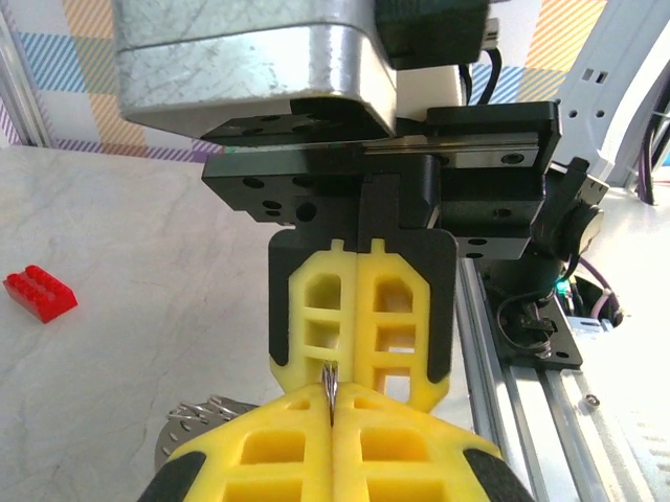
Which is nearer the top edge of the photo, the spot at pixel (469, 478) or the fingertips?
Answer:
the fingertips
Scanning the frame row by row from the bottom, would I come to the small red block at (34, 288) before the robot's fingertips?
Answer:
no
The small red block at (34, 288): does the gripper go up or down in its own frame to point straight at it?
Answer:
down
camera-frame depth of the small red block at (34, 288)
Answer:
37.2 cm
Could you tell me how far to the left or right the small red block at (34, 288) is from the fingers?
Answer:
left: 27.0 cm
